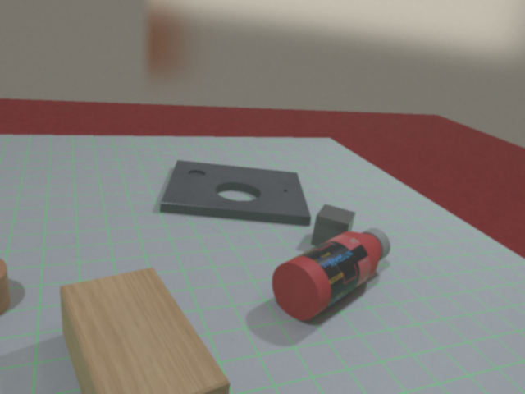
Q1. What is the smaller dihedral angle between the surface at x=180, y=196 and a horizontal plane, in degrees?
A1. Roughly 0 degrees

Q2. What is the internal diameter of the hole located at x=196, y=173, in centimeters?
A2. Roughly 2 centimeters

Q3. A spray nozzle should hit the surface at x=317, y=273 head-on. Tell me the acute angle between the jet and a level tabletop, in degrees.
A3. Roughly 58 degrees

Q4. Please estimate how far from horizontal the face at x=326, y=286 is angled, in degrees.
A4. Roughly 60 degrees

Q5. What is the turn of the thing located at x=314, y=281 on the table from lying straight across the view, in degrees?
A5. Roughly 47 degrees

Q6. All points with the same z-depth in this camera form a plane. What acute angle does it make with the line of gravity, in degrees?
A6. Roughly 23 degrees

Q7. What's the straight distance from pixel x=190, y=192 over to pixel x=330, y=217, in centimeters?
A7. Roughly 16 centimeters

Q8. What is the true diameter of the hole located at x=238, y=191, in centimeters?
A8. Roughly 5 centimeters

